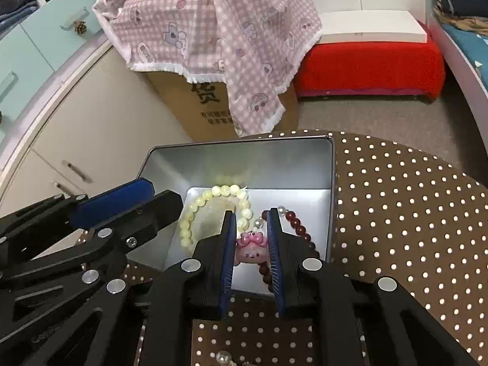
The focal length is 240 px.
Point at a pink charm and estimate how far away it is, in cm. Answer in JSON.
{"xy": [252, 250], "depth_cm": 11.6}
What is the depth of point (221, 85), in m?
0.81
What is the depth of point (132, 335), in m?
0.06
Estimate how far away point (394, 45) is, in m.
0.84
